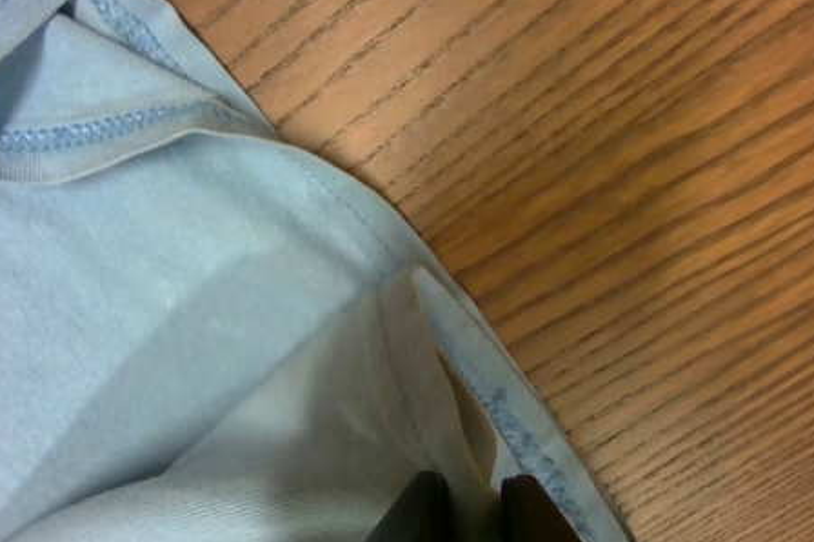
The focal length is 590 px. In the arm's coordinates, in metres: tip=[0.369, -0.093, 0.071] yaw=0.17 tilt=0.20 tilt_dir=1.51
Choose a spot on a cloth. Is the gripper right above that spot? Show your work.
Cloth: pixel (200, 353)
Spot straight below the gripper: (461, 350)
Offset right in the picture ≈ -0.075 m
Offset up in the picture ≈ -0.002 m
Picture right, in the arm's axes = (cos(yaw), sin(yaw)) = (cos(0.17), sin(0.17)) = (0.986, 0.169)
Picture up, in the arm's axes = (-sin(yaw), cos(yaw)) = (-0.169, 0.986)
Move = offset right × picture right + offset up × picture up = -0.075 × (0.986, 0.169) + (-0.002) × (-0.169, 0.986) = (-0.074, -0.015) m
Target = tip + move = (0.369, -0.093) + (-0.074, -0.015) = (0.295, -0.108) m
Distance to move = √((-0.074)² + (-0.015)²) = 0.076 m
Lined up (within 0.02 m)? 0.076 ≥ 0.02, so no
